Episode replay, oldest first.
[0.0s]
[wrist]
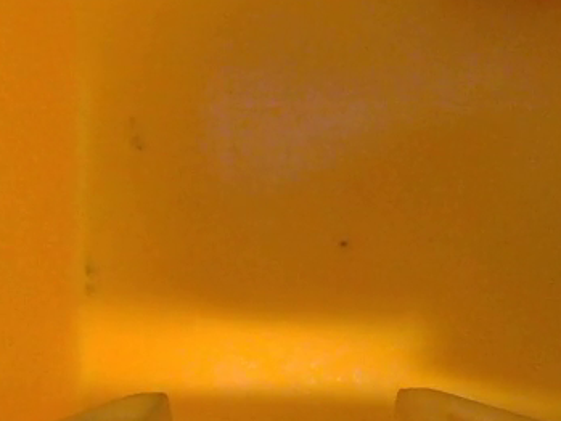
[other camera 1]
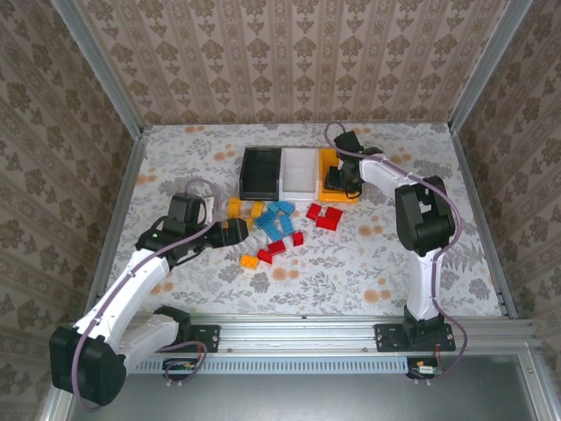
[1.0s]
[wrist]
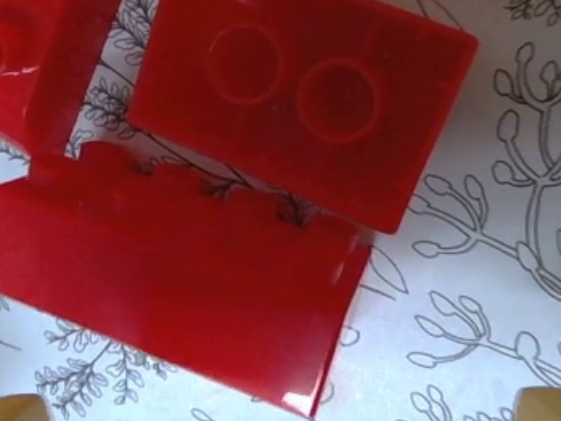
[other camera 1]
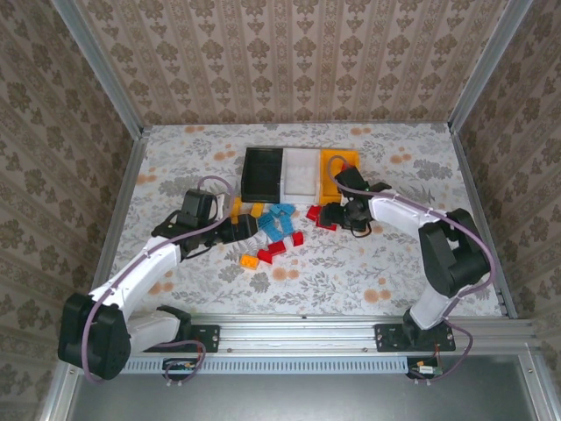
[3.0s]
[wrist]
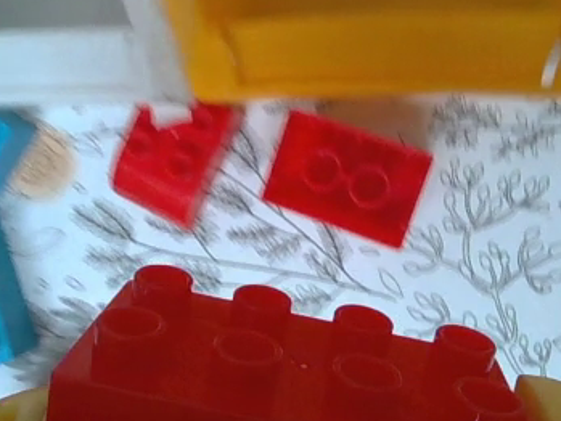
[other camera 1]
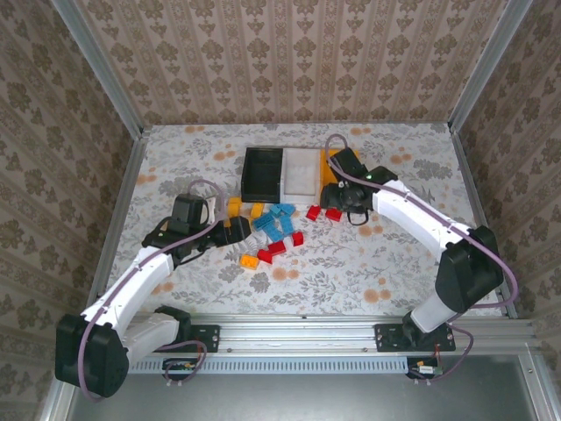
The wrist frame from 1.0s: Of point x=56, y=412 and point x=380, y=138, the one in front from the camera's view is point x=380, y=138.
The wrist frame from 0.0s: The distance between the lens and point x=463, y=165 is 11.1 cm.
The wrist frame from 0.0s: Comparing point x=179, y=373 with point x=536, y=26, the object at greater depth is point x=179, y=373.
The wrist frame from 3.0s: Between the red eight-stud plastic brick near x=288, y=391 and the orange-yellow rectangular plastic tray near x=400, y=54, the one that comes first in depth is the red eight-stud plastic brick.
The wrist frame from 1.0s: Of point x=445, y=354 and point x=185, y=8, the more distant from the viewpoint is point x=445, y=354.
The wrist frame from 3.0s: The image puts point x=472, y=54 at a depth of 17.4 cm.
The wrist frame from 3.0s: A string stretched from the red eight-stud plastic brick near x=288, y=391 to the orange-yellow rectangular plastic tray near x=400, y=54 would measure 12.1 cm.
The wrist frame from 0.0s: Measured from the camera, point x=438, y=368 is 11.8 cm away.
